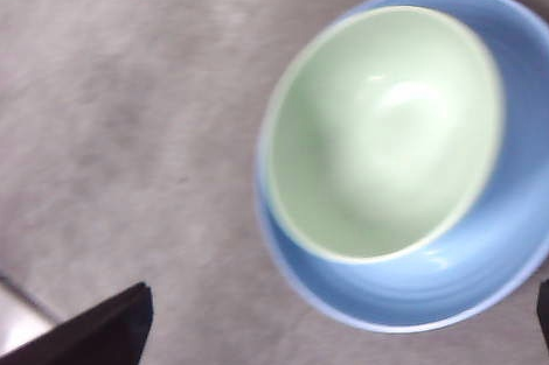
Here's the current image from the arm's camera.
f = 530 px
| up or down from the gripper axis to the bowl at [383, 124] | down |
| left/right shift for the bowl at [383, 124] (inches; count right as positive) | 1.0 |
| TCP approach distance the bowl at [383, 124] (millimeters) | 218 |
